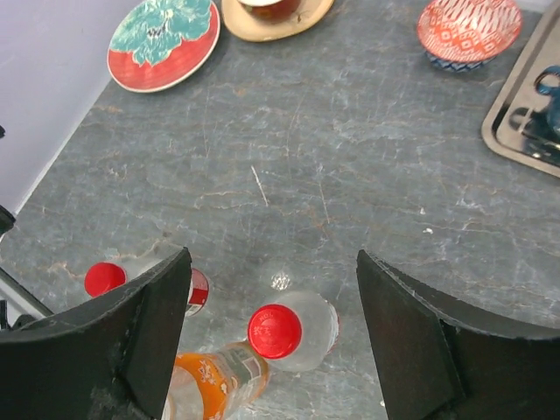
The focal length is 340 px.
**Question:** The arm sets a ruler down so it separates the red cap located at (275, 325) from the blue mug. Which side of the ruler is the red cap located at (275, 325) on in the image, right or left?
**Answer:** left

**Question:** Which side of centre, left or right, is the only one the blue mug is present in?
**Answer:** right

